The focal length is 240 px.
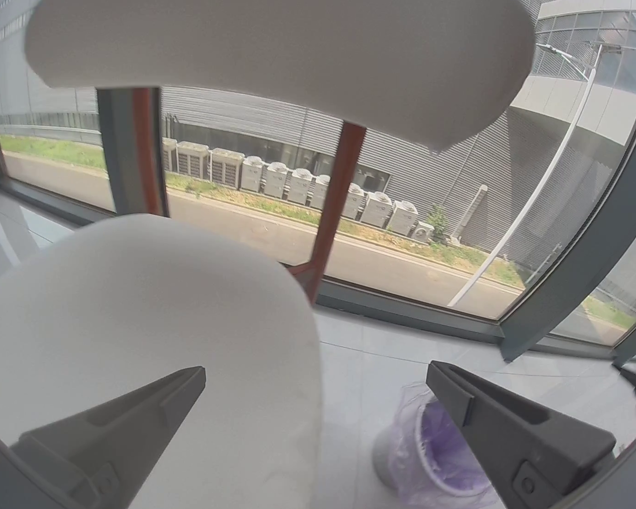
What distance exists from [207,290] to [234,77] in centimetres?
19.8

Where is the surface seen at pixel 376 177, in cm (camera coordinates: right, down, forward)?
(15.1, -19.9, 59.5)

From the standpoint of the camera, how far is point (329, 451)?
473 mm

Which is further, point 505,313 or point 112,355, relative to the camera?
point 505,313

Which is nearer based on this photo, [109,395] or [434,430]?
[109,395]

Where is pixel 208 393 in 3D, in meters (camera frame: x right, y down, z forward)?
(-0.083, 0.107, 0.159)

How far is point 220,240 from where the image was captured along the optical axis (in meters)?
0.30

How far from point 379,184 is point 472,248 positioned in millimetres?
376

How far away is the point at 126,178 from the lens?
20.16 inches

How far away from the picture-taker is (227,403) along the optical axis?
15.8cm

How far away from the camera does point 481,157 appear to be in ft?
1.69

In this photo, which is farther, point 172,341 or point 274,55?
point 172,341

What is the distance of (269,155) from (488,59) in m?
0.57

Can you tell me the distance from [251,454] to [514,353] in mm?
1076

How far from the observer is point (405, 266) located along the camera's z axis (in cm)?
76.3

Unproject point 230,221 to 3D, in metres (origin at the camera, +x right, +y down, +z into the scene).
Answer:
(-0.279, -0.106, 0.740)

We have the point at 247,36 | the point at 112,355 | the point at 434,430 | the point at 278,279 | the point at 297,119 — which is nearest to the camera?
the point at 247,36

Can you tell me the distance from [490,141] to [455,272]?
1.417 feet

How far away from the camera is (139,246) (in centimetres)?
24.6

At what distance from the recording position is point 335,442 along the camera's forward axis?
0.49 metres

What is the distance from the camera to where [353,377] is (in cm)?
63.6

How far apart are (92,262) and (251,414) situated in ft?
0.78

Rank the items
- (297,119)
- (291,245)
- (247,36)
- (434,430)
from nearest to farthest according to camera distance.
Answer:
(247,36), (434,430), (297,119), (291,245)
